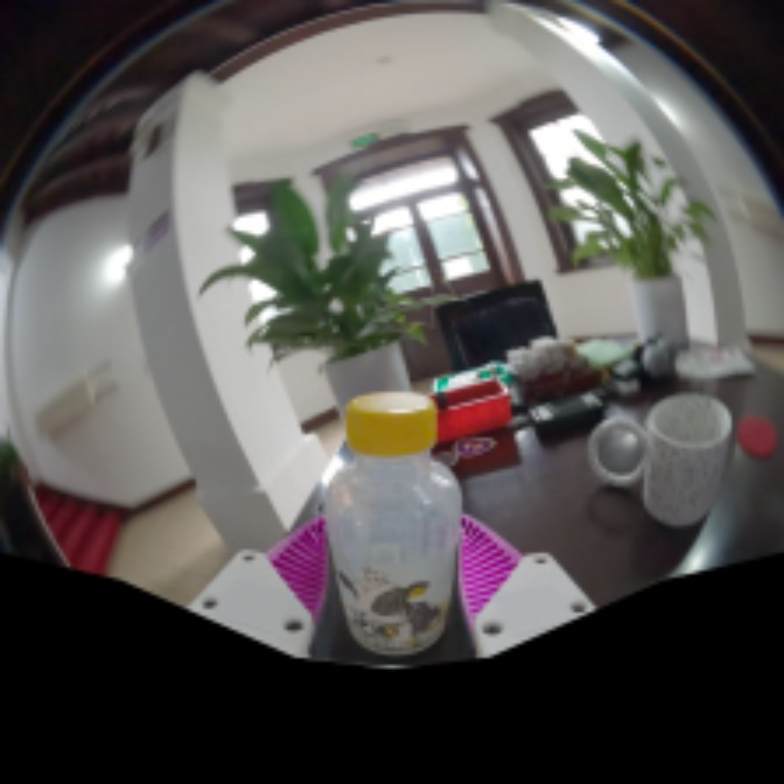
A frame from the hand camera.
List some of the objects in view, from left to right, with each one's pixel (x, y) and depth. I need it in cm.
1. green potted plant: [348, 309], 53.2 cm
2. black office chair: [477, 330], 98.3 cm
3. red box: [481, 407], 43.5 cm
4. black rectangular device: [582, 411], 35.8 cm

